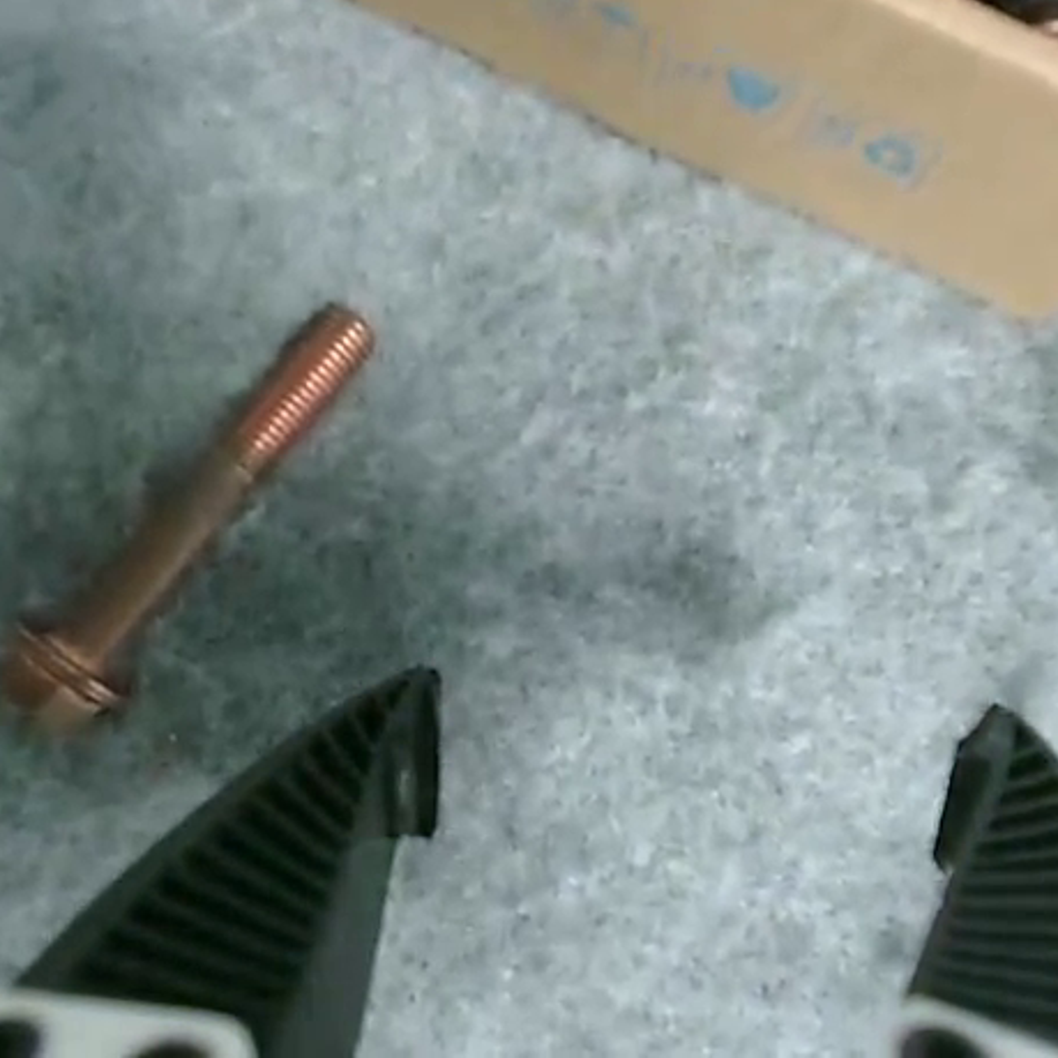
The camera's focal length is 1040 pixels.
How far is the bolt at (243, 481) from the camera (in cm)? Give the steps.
Physical span ≈ 7.3 cm
Opposite edges: (23, 711), (373, 347)
Span in pixels = √((373 − 23)² + (711 − 347)²) = 505 px
Depth = focal length × physical span ÷ span in pixels = 1040 × 7.3 ÷ 505 = 15.0 cm
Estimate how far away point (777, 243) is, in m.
0.174
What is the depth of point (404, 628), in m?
0.157
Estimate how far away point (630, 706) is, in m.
0.157
